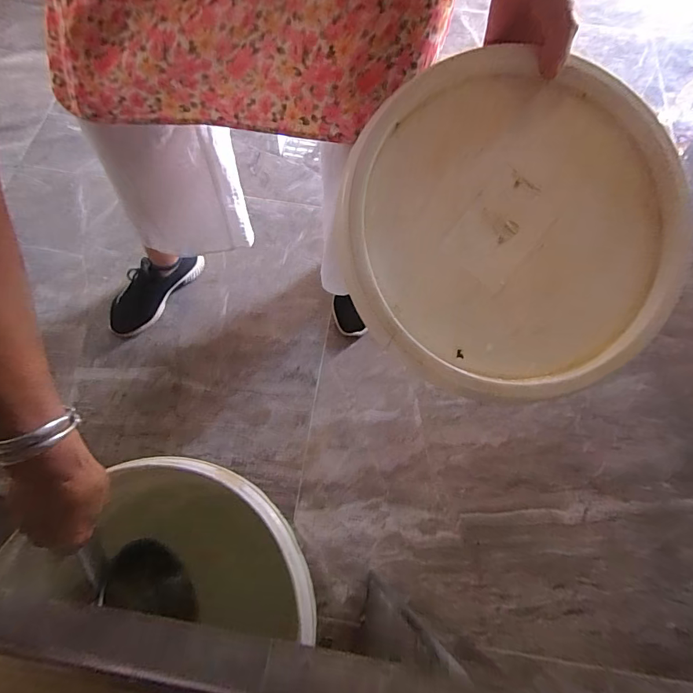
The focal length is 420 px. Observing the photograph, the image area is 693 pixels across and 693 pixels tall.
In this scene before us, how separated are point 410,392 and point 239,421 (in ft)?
1.093

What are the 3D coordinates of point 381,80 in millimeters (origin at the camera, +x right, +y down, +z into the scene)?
(35, -264, 411)

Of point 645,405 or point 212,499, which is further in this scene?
point 645,405

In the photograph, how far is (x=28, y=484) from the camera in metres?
0.304

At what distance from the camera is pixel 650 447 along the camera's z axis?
0.814 m

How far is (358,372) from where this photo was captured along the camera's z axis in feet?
2.747

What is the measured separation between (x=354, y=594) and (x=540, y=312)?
554mm

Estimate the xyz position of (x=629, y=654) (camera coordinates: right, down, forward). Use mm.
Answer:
(447, 489, 694)

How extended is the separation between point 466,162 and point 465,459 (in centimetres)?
56.6

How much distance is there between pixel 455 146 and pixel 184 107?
303mm

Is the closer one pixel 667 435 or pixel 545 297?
pixel 545 297

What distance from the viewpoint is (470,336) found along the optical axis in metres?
0.378

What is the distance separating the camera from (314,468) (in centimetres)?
76.3

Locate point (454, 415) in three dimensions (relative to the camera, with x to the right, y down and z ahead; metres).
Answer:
(0.206, 0.133, 0.812)

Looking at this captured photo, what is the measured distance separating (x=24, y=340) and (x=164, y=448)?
0.543m

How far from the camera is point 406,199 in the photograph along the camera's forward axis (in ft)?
1.213

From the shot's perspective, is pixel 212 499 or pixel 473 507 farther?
pixel 473 507

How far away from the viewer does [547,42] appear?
35.6 centimetres

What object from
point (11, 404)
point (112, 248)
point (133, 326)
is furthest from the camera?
point (112, 248)

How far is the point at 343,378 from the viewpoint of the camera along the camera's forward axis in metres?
0.832

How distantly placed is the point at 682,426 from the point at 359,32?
88.6cm

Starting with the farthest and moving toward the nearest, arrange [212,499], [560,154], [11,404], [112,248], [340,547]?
[112,248] → [340,547] → [212,499] → [560,154] → [11,404]

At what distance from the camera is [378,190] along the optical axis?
36.4 centimetres
